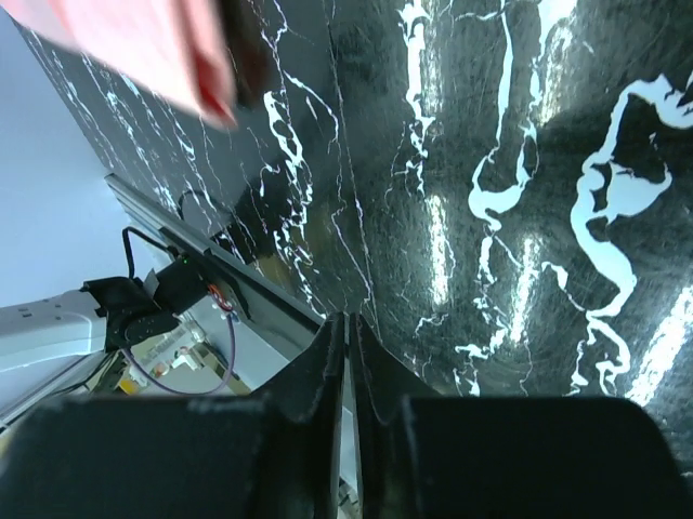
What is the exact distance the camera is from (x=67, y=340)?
0.447 metres

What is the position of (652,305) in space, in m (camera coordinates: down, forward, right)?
(0.014, 0.141, 0.101)

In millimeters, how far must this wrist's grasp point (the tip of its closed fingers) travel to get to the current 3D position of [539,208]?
79

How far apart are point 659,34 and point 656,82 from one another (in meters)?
0.011

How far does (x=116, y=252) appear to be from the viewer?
802 millimetres

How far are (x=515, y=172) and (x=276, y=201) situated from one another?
18.7 cm

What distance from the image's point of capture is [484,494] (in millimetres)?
33

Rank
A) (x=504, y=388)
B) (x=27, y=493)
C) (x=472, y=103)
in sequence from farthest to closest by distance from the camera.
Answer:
(x=504, y=388) → (x=472, y=103) → (x=27, y=493)

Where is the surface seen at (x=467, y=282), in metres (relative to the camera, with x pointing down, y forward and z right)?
(0.009, 0.204, 0.056)

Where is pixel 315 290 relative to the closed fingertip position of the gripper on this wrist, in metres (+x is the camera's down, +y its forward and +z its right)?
(0.002, 0.198, -0.027)

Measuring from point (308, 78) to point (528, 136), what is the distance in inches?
4.23

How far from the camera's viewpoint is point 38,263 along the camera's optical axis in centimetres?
71.2

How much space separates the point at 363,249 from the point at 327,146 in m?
0.066

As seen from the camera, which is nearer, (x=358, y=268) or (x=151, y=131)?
(x=358, y=268)

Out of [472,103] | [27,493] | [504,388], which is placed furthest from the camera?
[504,388]

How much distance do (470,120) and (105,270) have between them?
2.728ft

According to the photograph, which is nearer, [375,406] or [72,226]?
[375,406]

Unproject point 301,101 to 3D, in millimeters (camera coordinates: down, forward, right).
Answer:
(-81, 210, -24)

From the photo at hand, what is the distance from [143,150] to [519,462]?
1.672ft

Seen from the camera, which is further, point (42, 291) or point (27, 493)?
point (42, 291)

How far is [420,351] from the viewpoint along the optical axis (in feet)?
0.921

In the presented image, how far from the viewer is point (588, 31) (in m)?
0.108

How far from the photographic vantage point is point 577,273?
0.155 metres

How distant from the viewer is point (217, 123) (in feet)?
0.962

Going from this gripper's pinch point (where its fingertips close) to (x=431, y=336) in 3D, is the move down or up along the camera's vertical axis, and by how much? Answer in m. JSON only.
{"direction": "down", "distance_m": 0.025}

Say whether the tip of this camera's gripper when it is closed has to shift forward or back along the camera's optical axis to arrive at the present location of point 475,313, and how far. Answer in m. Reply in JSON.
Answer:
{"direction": "forward", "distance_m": 0.064}

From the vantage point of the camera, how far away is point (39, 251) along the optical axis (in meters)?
0.705
